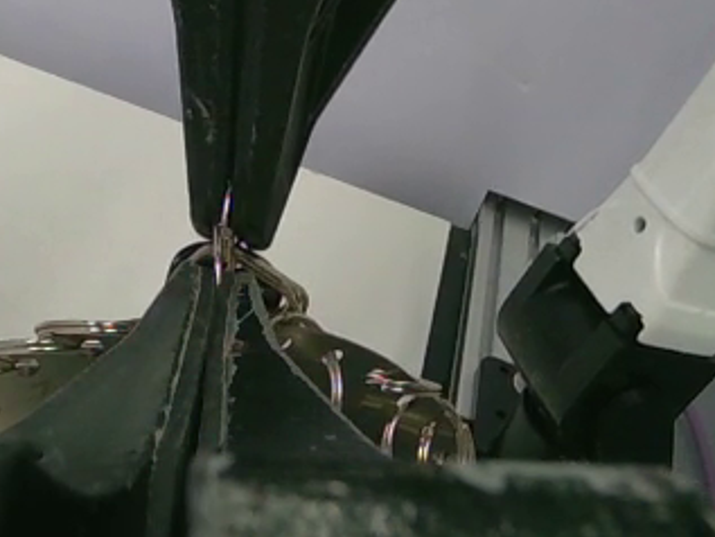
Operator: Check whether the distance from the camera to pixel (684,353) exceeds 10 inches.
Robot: yes
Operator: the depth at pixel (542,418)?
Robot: 17.4 inches
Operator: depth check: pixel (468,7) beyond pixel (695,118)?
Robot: yes
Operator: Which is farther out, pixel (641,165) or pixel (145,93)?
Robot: pixel (145,93)
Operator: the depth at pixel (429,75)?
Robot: 27.3 inches
